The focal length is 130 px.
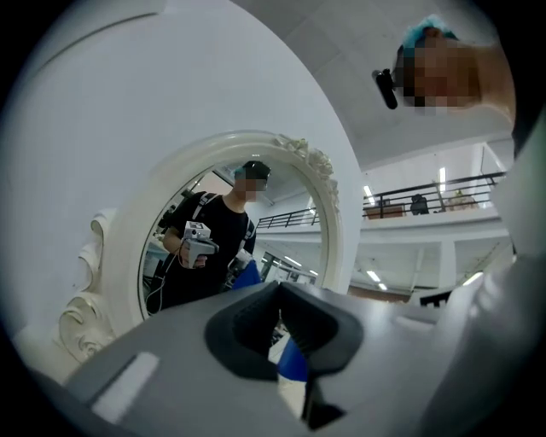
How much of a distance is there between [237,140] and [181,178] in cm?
12.6

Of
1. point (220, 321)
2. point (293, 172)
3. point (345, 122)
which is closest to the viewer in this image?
point (220, 321)

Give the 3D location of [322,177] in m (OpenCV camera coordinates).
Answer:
(0.138, -0.125, 0.364)

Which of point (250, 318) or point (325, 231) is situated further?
point (325, 231)

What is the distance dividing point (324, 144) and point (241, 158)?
0.41m

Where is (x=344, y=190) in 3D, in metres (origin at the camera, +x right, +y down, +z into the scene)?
(0.317, -0.135, 0.552)

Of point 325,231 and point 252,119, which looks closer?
point 252,119

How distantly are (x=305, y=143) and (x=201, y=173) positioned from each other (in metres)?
0.27

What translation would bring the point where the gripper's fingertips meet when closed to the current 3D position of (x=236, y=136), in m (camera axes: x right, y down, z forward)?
(-0.084, -0.216, 0.110)

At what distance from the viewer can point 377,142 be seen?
9.053 ft

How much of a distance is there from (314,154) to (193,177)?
306mm

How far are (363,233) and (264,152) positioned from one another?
9.141ft

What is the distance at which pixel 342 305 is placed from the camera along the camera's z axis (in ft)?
0.21

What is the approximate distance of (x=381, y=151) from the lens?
2.84 m

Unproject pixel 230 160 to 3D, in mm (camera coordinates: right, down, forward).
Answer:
(-93, -123, 243)

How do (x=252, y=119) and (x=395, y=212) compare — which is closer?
(x=252, y=119)

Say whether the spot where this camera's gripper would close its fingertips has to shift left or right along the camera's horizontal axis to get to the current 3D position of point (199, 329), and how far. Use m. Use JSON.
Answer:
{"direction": "left", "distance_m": 0.041}

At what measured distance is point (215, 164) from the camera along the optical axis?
0.726ft

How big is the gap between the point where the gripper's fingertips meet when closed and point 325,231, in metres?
0.35

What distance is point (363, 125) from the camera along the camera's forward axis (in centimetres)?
263.6

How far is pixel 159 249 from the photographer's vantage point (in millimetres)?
1600

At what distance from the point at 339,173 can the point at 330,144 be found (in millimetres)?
144

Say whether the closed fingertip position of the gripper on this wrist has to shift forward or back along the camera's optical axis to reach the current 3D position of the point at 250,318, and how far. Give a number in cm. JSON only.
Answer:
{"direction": "back", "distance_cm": 4.1}

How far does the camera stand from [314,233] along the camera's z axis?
342.1cm

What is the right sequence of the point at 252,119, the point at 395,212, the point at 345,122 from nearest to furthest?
the point at 252,119
the point at 395,212
the point at 345,122

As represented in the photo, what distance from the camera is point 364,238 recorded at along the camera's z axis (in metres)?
2.29

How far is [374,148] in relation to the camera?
2.92m
